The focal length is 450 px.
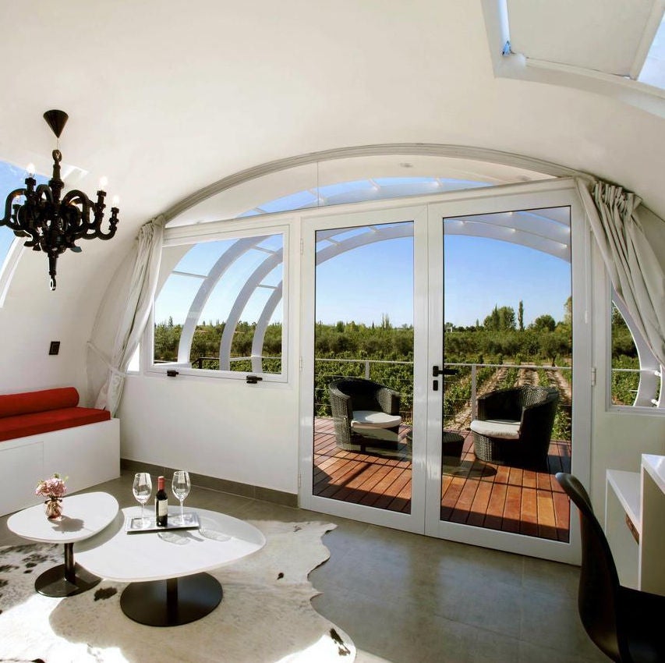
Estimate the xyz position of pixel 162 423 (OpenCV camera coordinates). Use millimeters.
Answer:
(-1656, 892, 4398)

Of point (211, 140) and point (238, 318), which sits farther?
point (238, 318)

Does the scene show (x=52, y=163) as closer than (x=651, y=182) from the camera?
No

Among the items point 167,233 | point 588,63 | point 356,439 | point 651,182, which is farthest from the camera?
point 167,233

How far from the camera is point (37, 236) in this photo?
2541 millimetres

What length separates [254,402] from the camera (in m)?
3.91

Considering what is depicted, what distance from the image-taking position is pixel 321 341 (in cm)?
365

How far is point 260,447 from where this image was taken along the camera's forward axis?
387 cm

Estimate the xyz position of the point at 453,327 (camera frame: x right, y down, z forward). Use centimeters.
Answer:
(86, -2, 321)

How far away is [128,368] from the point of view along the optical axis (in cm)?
469

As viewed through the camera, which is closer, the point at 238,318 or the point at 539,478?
the point at 539,478

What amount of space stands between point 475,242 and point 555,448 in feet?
4.83

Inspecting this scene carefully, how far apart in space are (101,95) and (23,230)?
2.87 ft

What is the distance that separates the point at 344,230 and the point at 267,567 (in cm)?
244

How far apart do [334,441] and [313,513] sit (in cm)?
60

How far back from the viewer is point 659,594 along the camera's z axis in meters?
1.75

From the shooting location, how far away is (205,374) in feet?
13.9

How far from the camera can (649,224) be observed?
2.74m

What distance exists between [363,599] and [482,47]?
279 centimetres

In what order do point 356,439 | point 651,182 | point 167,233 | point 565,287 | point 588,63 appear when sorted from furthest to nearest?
point 167,233 → point 356,439 → point 565,287 → point 651,182 → point 588,63

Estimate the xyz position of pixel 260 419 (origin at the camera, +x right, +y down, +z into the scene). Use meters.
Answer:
(-0.62, 0.75, 3.87)

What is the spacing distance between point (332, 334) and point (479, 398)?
121 centimetres

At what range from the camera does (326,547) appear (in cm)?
300
